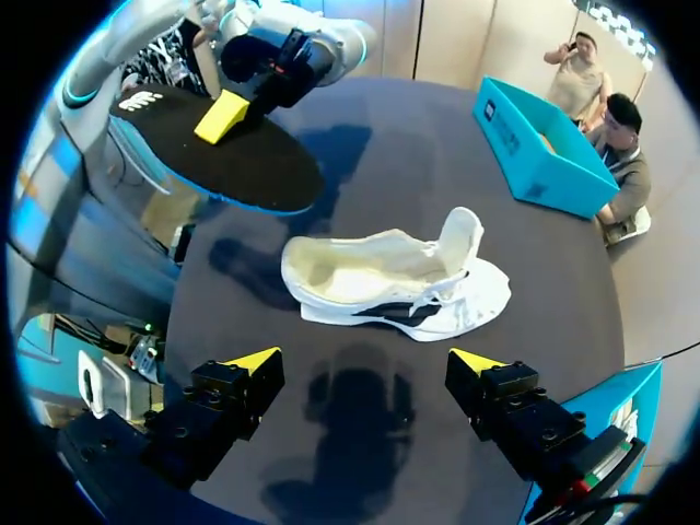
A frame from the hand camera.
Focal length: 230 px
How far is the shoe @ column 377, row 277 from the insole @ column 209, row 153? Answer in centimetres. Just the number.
24.0
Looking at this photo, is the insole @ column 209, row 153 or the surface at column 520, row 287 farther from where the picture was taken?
surface at column 520, row 287
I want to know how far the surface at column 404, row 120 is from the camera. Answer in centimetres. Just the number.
48.6
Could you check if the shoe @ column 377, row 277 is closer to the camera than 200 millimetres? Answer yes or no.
no
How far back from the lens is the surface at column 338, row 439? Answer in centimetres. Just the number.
23.7
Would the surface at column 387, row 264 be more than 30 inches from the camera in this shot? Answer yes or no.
no
